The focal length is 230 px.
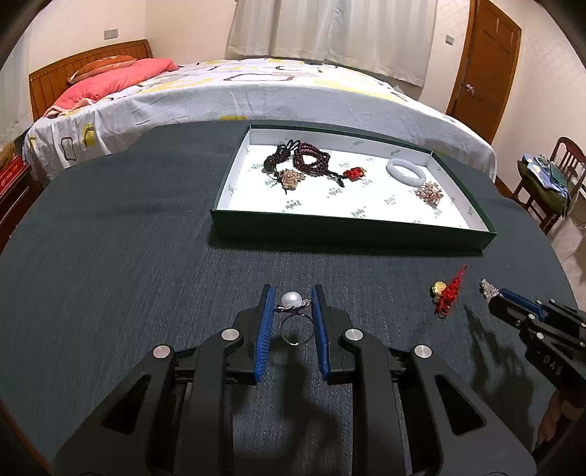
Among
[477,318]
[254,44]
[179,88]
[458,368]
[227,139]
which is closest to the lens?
[458,368]

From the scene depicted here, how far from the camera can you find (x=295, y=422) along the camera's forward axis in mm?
105

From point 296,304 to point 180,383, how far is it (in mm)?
73

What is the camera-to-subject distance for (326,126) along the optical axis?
0.465m

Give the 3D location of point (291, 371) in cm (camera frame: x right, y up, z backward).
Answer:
(-0.1, -8.8, -12.9)

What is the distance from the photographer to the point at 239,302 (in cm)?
16.0

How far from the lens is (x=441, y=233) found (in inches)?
7.60

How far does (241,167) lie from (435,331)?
0.286 m

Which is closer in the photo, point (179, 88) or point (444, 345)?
point (444, 345)

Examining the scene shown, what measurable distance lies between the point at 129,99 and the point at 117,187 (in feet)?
1.536

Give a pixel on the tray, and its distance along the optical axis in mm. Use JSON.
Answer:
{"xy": [330, 229], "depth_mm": 189}

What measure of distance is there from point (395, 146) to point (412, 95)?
1856 mm

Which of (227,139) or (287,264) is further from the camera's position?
(227,139)

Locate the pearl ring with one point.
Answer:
(291, 309)

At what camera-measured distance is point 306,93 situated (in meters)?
0.462

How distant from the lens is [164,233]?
0.196 meters

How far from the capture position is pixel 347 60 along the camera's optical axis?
4.374ft

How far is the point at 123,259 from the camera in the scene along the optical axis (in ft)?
0.558

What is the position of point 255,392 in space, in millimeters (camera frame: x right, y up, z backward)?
(-24, -99, -117)
